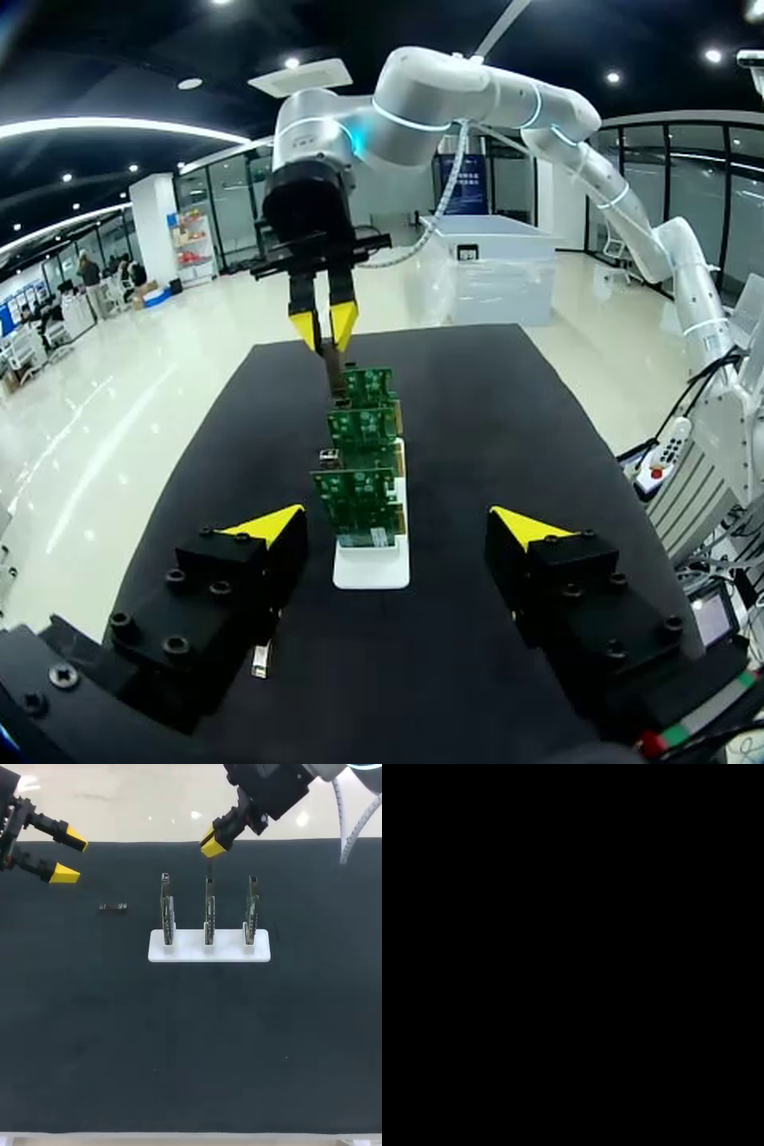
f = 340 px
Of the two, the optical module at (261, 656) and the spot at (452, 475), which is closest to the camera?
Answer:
The optical module at (261, 656).
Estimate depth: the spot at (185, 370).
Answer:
~2.60 metres.
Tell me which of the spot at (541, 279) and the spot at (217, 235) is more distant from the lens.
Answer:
The spot at (217, 235).
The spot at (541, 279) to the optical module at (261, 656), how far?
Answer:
~2.75 metres.
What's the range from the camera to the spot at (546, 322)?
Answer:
~2.55 metres.
